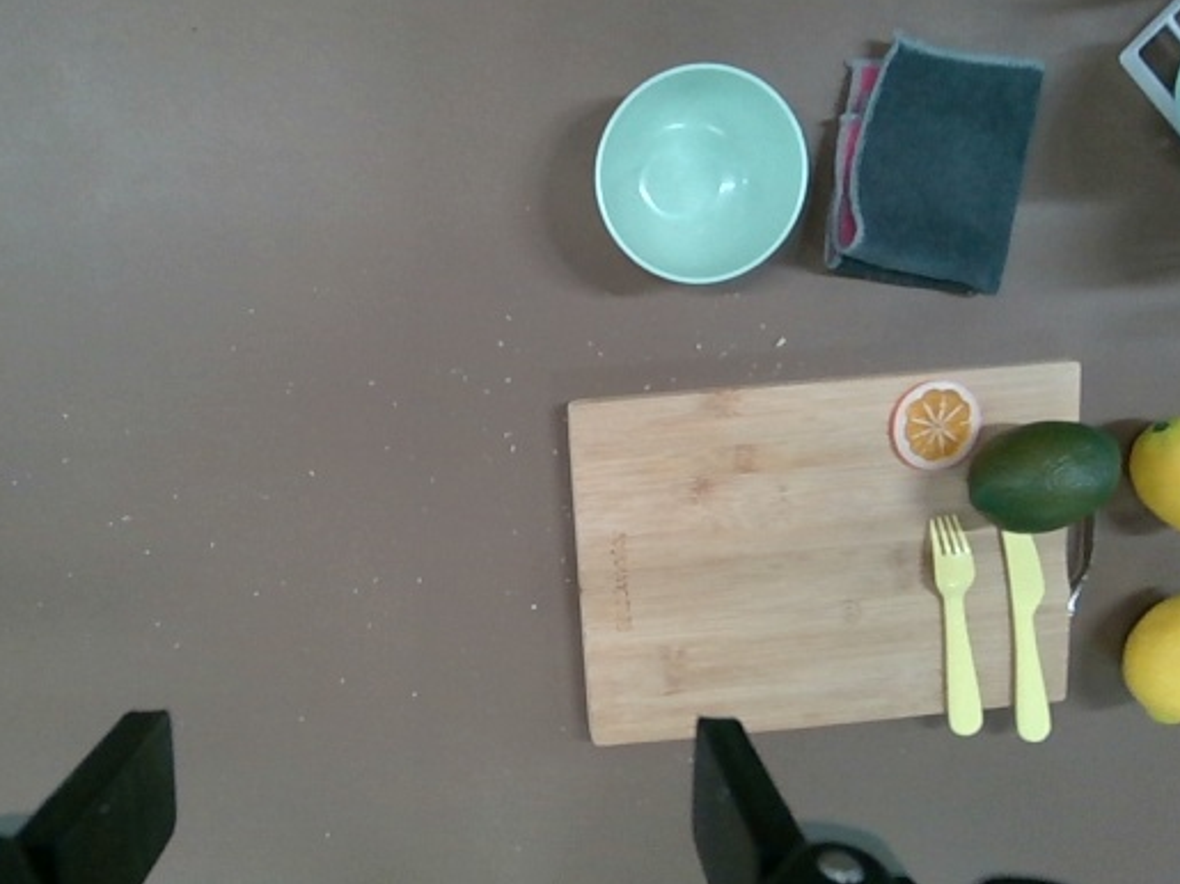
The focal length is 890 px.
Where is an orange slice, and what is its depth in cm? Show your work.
Position in the image: (935, 417)
Endpoints: (892, 424), (979, 424)
Size in the image = 979 - 892 = 87 px
True size ~ 5.6 cm
Distance = focal length * true size / size in the image = 890 * 5.6 / 87 = 57.3 cm
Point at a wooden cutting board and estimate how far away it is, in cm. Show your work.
Position in the image: (757, 566)
Endpoints: (820, 380), (848, 721)
Size in the image = sqrt((848 - 820)**2 + (721 - 380)**2) = 342 px
True size ~ 23.7 cm
Distance = focal length * true size / size in the image = 890 * 23.7 / 342 = 61.7 cm
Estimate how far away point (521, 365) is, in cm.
56.8
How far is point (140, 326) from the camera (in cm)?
55.9
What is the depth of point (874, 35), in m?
0.536
